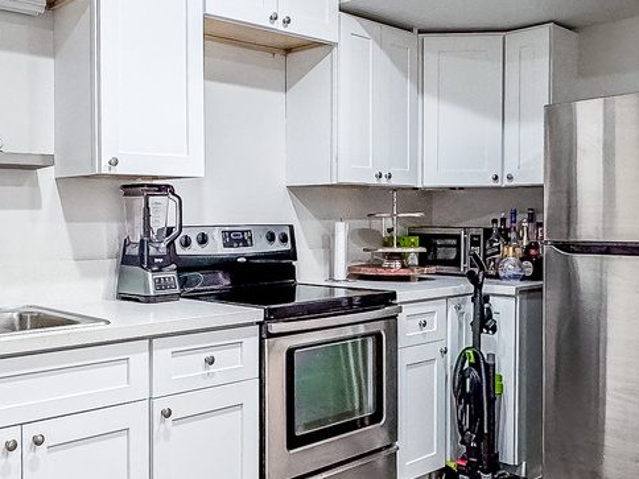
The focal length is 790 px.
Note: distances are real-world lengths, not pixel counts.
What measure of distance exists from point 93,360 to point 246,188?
4.98 feet

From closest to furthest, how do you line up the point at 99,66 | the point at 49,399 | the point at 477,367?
the point at 49,399
the point at 99,66
the point at 477,367

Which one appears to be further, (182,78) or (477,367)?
(477,367)

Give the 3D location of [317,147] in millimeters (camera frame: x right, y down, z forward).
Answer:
(-19, -407, 3605)

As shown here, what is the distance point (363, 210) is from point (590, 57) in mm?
1290

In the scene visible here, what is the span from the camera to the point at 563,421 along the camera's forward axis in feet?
10.4

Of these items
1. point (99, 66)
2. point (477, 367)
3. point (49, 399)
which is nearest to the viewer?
point (49, 399)

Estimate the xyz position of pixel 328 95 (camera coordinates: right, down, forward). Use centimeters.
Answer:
(3, -63, 358)

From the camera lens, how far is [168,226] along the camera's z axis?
3.13 metres

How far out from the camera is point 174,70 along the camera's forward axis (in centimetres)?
281

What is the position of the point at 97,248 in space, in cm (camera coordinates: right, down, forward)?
(-83, 3, 288)

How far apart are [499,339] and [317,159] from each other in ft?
3.79

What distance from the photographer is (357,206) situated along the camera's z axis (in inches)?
161

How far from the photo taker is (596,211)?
3082mm

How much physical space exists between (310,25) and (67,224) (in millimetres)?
1348

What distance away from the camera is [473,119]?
13.2 feet

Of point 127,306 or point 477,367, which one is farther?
point 477,367

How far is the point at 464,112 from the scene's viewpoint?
4.02 meters

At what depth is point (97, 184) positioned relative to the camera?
9.50 feet

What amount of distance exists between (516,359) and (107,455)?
2073 millimetres

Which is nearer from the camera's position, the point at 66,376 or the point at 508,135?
the point at 66,376

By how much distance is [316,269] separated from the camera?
385 cm

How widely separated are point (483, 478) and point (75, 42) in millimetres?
2479
